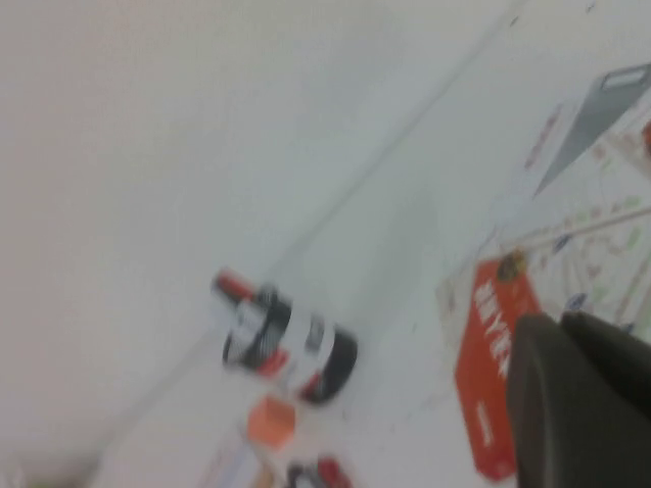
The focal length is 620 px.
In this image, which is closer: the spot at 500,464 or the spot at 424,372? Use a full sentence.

Of the spot at 424,372 and the spot at 500,464, the one nearer the lens is the spot at 500,464.

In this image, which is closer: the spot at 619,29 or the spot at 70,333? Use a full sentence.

Of the spot at 70,333 and the spot at 619,29, the one nearer the lens is the spot at 619,29.

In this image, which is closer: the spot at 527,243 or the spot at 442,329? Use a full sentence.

Of the spot at 442,329 and the spot at 527,243, the one nearer the lens is the spot at 527,243.

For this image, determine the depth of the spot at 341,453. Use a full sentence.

The spot at 341,453 lies at roughly 52.7 centimeters from the camera.

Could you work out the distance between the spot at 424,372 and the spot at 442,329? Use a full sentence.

The distance of the spot at 424,372 from the spot at 442,329 is about 3.9 centimeters.

